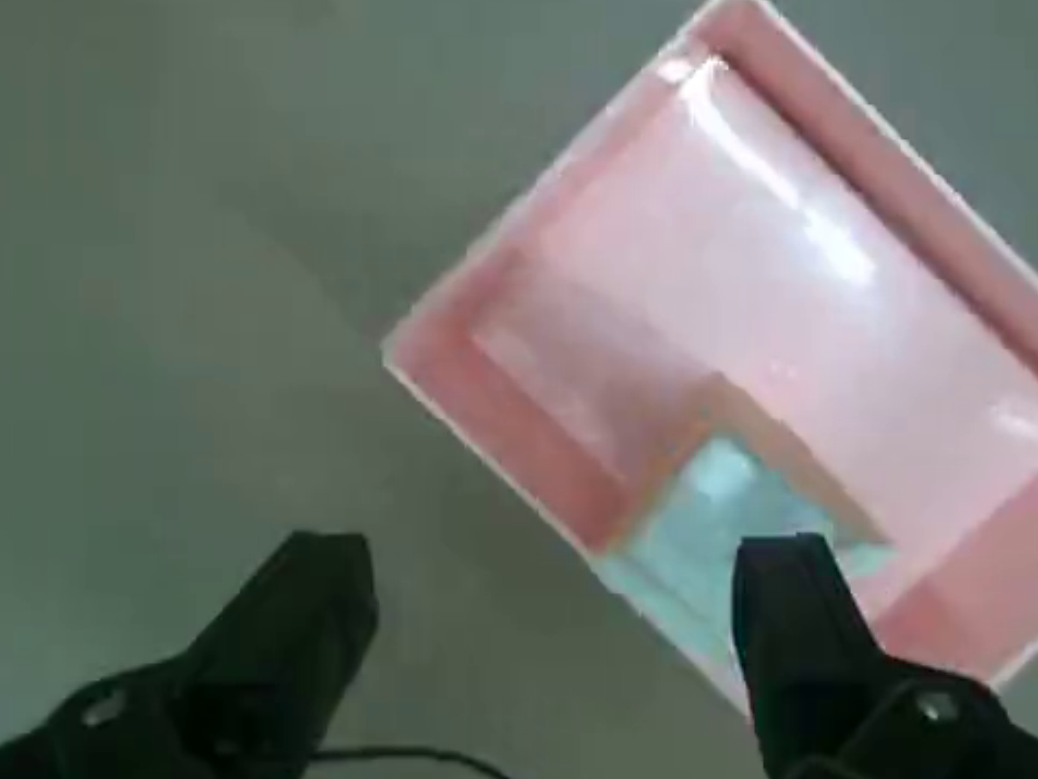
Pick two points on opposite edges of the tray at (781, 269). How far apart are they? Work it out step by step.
Real size ≈ 23.2 cm
Edge pixels: (618, 592), (985, 225)
Apparent size = √((985 - 618)² + (592 - 225)²) = 519 px
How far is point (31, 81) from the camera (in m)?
0.496
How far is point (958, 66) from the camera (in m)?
0.464
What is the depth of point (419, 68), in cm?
48.2
